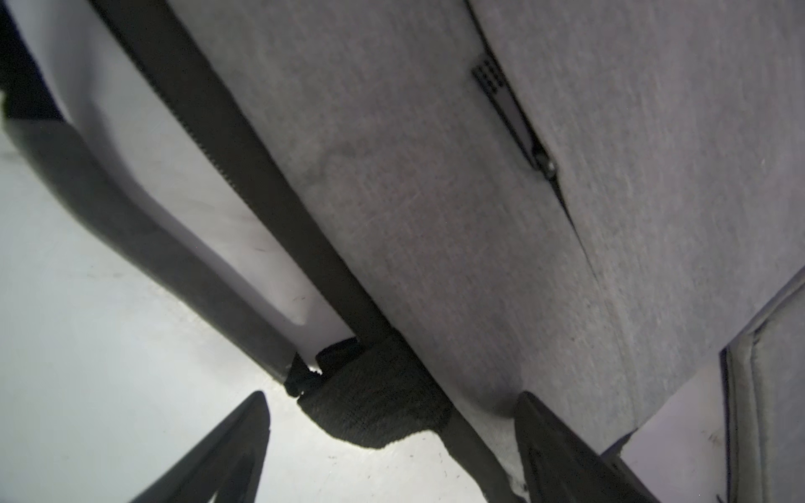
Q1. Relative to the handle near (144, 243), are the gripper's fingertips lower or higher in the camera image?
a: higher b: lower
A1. b

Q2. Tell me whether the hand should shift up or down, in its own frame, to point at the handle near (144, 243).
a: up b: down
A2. a

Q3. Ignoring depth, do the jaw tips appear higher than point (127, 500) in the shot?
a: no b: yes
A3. b

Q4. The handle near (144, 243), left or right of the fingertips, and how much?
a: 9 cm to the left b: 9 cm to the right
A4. a

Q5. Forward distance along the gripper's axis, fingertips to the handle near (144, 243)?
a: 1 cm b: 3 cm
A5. b

